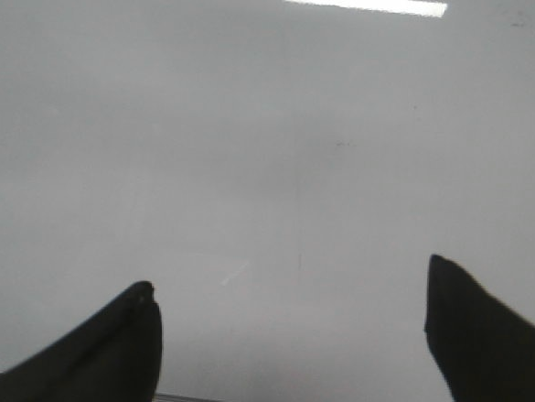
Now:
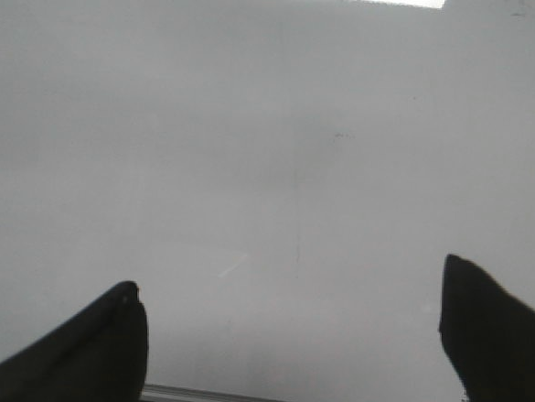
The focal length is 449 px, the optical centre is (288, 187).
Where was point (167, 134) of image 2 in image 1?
[169, 141]
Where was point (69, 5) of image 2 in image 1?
[72, 14]
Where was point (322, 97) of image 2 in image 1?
[323, 105]
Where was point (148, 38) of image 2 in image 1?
[150, 47]
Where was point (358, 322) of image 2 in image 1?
[360, 330]
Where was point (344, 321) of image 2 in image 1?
[345, 329]
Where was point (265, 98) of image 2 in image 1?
[267, 106]
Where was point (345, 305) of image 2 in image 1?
[346, 312]
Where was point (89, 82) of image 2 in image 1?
[91, 90]
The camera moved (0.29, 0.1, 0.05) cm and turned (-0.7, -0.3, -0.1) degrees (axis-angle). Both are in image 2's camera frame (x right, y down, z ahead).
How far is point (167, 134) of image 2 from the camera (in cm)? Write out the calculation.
In image 1: (169, 141)
Lens distortion: small
With the camera's turn undone = (169, 141) rotated by (0.7, 0.3, 0.1) degrees = (171, 135)
Parallax in x = 171 - 167 = 4 px, too small to triangulate
Estimated depth ≈ 32.0 cm
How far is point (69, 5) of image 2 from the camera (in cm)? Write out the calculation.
In image 1: (72, 14)
Lens distortion: small
With the camera's turn undone = (72, 14) rotated by (0.7, 0.3, 0.1) degrees = (74, 8)
Parallax in x = 74 - 69 = 5 px, too small to triangulate
Estimated depth ≈ 29.3 cm
